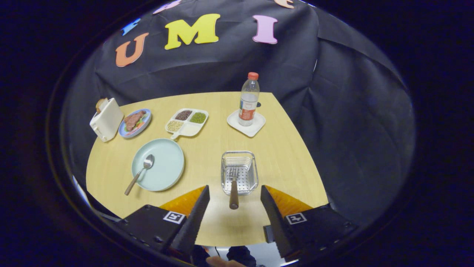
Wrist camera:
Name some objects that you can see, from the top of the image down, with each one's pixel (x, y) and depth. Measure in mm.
plastic bottle: [250, 89]; 341 mm
white divided dish: [259, 121]; 486 mm
white divided dish: [188, 128]; 425 mm
spoon with wooden handle: [148, 162]; 298 mm
light blue plate: [167, 168]; 306 mm
metal wire basket: [247, 180]; 308 mm

